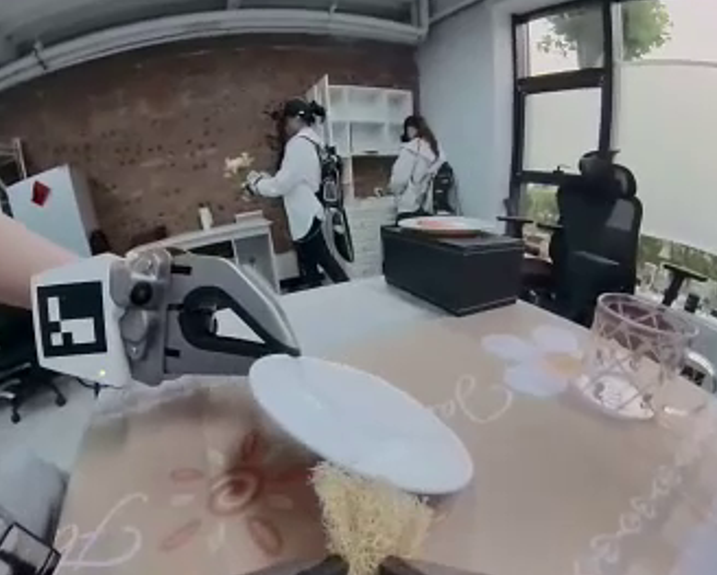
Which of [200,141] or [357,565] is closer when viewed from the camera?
[357,565]

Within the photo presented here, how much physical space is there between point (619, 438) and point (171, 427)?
384 mm

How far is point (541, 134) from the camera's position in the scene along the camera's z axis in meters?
2.71

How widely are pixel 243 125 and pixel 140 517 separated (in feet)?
11.12

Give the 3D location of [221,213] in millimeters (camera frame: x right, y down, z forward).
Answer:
(-1236, -722, 3043)

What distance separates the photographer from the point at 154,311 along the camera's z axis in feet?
0.76

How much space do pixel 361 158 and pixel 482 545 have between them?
3.47 meters

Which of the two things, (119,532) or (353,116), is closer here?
(119,532)

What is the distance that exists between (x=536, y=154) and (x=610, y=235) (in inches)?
60.86

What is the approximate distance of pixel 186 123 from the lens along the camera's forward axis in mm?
2810

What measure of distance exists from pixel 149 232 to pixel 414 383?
10.596 feet

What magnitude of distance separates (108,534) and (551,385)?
0.39 meters

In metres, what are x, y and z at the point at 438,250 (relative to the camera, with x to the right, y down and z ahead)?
(0.108, -0.053, 0.461)

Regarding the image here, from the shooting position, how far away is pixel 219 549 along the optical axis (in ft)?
0.46

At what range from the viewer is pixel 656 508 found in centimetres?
13.4

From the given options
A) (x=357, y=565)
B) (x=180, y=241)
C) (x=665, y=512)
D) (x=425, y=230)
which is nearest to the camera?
(x=357, y=565)

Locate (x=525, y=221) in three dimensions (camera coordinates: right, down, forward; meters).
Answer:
(1.084, -0.477, 2.122)

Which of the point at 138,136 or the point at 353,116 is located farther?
the point at 353,116

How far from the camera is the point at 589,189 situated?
158.7 centimetres

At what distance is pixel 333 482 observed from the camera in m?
0.11

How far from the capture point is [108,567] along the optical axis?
122mm

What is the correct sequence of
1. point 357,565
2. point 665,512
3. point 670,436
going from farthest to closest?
point 670,436 → point 665,512 → point 357,565

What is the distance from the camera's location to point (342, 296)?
1.812 feet
